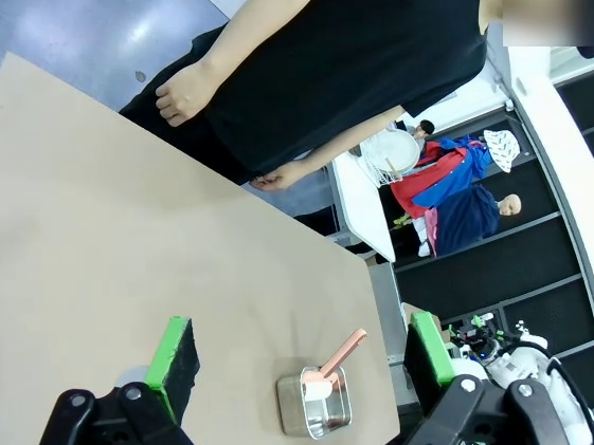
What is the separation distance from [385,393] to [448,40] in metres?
0.946

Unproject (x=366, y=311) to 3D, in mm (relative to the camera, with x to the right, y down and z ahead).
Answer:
(213, 271, 1138)

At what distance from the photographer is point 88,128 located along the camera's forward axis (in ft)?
1.446

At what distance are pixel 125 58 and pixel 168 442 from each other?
2190mm

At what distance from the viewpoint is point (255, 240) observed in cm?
71.8

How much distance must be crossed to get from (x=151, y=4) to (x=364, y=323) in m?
2.407

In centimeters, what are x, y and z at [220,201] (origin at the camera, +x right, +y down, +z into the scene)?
(-13.2, -3.7, 65.9)

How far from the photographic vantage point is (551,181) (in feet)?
12.053

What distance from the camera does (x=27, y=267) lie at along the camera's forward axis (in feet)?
1.035

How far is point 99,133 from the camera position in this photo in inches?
18.01

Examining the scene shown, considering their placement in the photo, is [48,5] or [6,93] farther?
[48,5]

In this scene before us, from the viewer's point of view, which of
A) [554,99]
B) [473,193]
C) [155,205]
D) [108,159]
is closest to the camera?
[108,159]

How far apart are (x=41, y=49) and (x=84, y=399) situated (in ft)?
6.023

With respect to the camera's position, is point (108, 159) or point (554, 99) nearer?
point (108, 159)

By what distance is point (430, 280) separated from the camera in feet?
14.960

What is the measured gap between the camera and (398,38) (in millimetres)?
587

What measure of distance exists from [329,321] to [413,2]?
695mm

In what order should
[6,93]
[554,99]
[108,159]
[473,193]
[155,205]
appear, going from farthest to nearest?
[554,99] > [473,193] > [155,205] > [108,159] > [6,93]

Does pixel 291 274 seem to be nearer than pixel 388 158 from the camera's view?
Yes

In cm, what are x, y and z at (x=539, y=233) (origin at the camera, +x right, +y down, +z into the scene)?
(275.8, 12.6, 377.6)

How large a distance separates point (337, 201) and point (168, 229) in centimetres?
90.6

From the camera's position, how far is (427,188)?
6.816 feet

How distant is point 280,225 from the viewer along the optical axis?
2.705 feet
